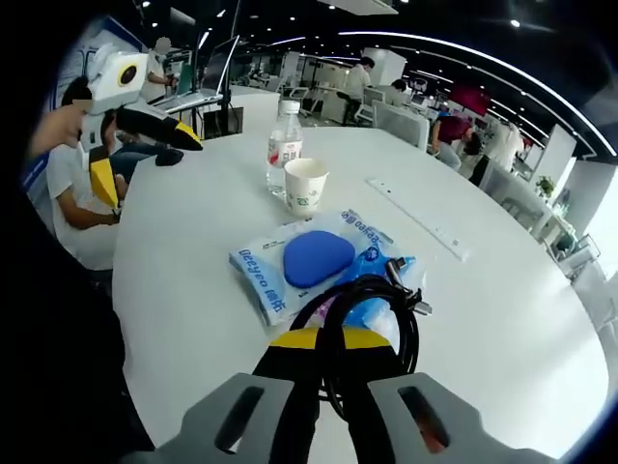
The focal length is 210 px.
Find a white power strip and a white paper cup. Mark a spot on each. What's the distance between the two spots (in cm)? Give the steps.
White power strip: at (451, 244), depth ~ 39.2 cm
White paper cup: at (303, 192), depth ~ 32.1 cm
Offset across the image ~ 32.3 cm
Depth offset = 39.2 - 32.1 = 7.1 cm
Total distance = sqrt(offset across the image**2 + depth offset**2) = sqrt(32.3**2 + 7.1**2) = 33.1 cm
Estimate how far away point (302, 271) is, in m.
0.265
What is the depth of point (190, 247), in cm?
26.9
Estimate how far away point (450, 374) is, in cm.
19.4
